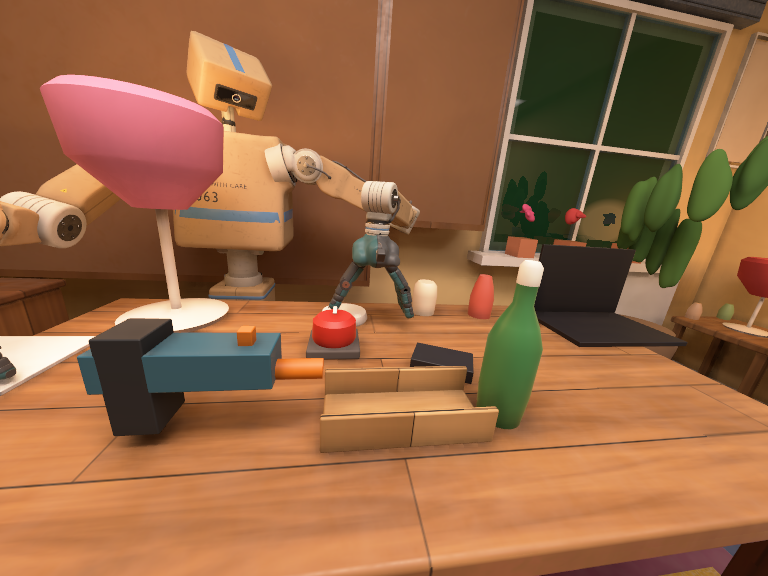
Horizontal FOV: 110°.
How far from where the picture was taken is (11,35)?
2.952 ft

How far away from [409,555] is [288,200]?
98.1 centimetres

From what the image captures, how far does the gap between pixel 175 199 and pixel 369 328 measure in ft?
1.717

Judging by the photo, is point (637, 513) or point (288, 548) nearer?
point (288, 548)

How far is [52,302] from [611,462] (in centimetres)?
147.2

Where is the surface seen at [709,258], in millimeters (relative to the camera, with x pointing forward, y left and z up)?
(1877, -2255, 204)

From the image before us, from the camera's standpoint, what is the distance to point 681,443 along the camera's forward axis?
0.409 metres

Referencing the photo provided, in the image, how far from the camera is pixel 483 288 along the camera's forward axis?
32.11 inches

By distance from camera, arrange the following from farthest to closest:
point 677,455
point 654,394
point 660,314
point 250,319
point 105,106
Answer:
point 660,314
point 250,319
point 654,394
point 105,106
point 677,455

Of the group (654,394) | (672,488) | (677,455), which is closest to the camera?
(672,488)

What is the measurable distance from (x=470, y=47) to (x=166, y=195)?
48.87 inches

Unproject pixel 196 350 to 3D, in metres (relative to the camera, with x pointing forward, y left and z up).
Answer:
(0.321, 0.222, -0.074)

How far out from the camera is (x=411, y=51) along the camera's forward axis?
42.24 inches

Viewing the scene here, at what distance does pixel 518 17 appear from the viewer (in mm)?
1091

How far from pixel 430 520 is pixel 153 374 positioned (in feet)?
1.132

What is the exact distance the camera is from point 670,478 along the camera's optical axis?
350 mm

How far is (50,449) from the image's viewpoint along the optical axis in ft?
1.073

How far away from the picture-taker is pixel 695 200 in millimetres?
995

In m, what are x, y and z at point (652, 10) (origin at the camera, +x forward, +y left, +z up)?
(1.325, -1.313, 1.357)

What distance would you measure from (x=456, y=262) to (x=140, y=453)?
1522 mm

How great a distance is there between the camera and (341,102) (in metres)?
1.089

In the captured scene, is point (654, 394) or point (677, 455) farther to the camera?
point (654, 394)

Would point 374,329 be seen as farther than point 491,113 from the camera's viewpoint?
No
